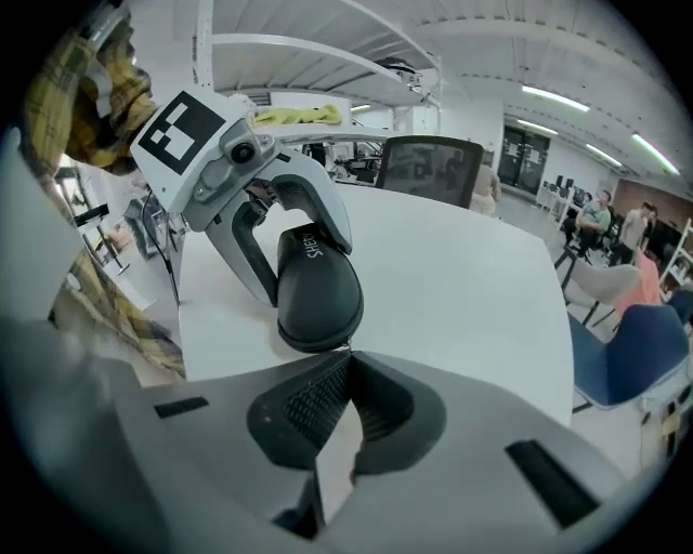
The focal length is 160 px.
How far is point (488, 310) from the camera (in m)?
0.15
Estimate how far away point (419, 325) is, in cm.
14.6
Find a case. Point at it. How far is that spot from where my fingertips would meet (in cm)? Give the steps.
Where the fingertips would meet: at (339, 348), depth ≈ 10.7 cm
Case: at (316, 291), depth ≈ 11.1 cm
Ahead = object depth - fingertip depth = 11.1 - 10.7 = 0.4 cm
Right of the fingertips ≈ -1.6 cm
Down from the fingertips ≈ -3.9 cm
Total distance = sqrt(ahead^2 + right^2 + down^2) = sqrt(0.4^2 + (-1.6)^2 + (-3.9)^2) = 4.2 cm
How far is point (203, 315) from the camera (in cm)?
15.9
